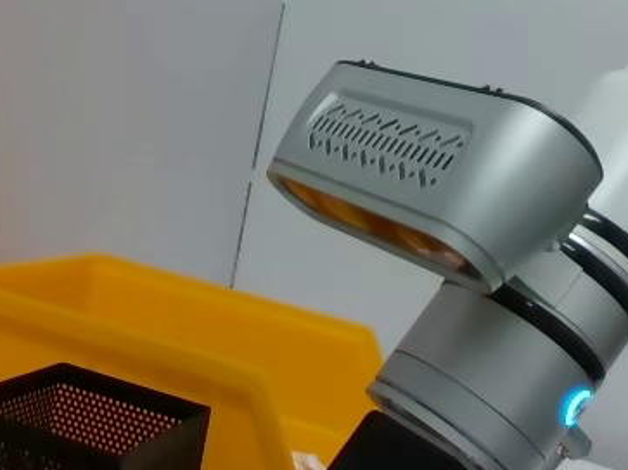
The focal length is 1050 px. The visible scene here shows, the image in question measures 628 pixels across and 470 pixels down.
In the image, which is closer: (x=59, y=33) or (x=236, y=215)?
(x=59, y=33)

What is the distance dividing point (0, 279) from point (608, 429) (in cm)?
52.7

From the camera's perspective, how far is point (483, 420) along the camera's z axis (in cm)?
28.3

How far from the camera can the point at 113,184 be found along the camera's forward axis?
0.724 metres

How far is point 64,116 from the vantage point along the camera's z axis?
0.655m

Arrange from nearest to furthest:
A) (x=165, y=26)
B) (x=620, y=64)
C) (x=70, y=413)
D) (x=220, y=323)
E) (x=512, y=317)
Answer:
(x=512, y=317)
(x=70, y=413)
(x=220, y=323)
(x=165, y=26)
(x=620, y=64)

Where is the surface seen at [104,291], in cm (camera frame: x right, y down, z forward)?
(-12.4, 3.3, 62.4)

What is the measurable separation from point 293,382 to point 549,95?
0.391 metres

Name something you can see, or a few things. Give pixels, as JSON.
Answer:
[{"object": "yellow trash can", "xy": [153, 330]}]

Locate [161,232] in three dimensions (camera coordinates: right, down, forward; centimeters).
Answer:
(-11.7, -0.2, 80.7)

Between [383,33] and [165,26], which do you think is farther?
[383,33]

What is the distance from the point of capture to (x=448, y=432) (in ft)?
0.924

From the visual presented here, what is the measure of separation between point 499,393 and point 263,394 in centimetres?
17.6

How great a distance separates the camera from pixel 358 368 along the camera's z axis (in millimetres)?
567

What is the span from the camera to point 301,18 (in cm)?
91.2

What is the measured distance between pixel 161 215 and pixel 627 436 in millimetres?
411

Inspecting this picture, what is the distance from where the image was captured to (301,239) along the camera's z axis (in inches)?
36.50

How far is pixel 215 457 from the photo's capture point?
458 mm
